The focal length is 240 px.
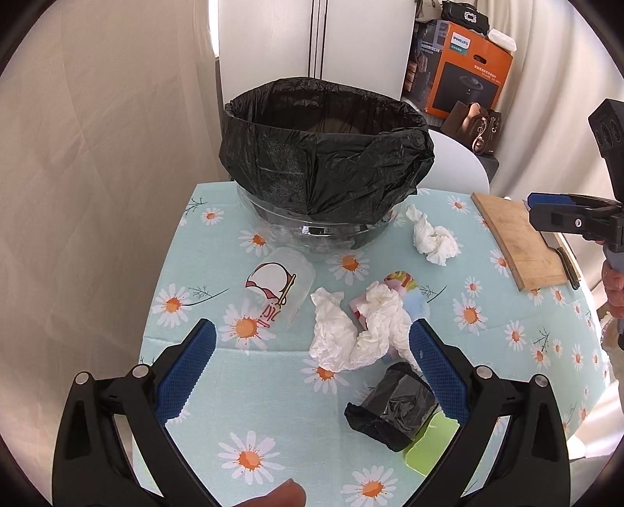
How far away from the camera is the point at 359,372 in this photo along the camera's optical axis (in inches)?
9.39

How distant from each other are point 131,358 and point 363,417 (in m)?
0.55

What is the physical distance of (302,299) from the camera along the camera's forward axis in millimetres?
258

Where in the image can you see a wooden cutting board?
(519, 238)

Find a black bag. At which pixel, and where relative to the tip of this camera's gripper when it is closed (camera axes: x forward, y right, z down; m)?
(323, 155), offset (0.044, 0.010, -0.110)

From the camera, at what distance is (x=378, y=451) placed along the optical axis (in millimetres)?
181

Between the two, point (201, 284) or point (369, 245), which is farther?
point (369, 245)

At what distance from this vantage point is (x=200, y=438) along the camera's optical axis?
178 millimetres

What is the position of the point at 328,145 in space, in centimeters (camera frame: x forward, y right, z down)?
(16.7, 1.3, -8.1)

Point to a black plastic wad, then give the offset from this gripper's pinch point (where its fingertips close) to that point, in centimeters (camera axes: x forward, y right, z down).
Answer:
(393,406), offset (4.3, 7.3, 10.1)

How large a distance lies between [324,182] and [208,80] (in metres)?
1.10

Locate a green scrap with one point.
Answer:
(428,444)

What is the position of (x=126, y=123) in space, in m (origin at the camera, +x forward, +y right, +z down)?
(0.376, -0.438, -0.308)

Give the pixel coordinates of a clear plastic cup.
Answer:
(279,288)

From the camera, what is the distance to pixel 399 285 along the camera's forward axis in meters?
0.26

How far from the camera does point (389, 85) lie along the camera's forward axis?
3.411 ft

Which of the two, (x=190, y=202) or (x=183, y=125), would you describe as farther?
(x=183, y=125)

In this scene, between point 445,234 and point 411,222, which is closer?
point 445,234

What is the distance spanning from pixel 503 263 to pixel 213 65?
4.493ft

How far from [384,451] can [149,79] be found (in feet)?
2.91

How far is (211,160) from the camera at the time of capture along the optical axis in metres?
1.02

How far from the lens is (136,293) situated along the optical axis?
18.89 inches

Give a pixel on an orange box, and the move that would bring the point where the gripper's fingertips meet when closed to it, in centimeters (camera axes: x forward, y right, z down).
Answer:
(463, 78), offset (60.4, 72.5, -86.8)
